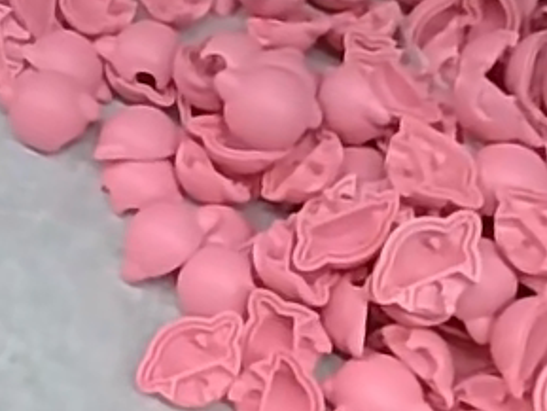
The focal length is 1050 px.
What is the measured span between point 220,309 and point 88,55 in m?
0.11

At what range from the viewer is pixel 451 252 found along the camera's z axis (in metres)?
0.33

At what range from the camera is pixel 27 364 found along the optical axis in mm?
336

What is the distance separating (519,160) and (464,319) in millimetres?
58

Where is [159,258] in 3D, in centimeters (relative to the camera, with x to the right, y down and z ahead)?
(-3.8, 1.8, 35.4)

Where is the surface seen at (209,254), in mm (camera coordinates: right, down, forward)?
(-22, 17, 354)

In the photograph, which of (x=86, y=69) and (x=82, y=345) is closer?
(x=82, y=345)

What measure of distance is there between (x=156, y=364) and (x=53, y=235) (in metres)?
0.06

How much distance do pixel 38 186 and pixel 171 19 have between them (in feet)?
0.26

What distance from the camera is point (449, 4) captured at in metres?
0.40

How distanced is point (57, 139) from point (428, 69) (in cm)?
13.6

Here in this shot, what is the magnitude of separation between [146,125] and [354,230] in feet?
0.28

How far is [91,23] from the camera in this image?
0.39 metres

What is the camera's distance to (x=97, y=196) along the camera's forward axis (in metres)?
0.37

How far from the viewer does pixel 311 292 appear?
1.100 ft

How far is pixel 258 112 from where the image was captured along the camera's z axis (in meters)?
0.36

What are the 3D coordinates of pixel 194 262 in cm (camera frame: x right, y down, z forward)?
(-2.7, 1.9, 35.2)

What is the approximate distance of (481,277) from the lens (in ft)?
1.12

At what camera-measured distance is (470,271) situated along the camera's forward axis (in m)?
0.33
